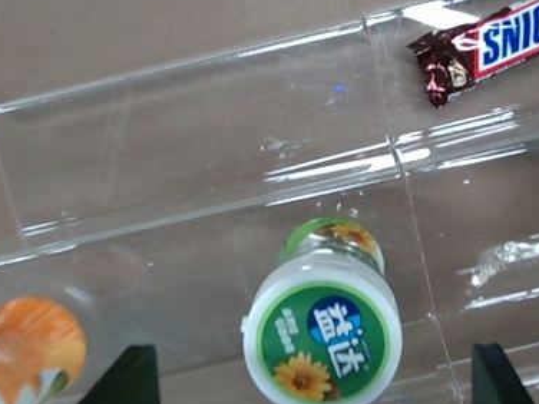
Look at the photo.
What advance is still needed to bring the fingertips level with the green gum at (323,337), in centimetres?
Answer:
3 centimetres
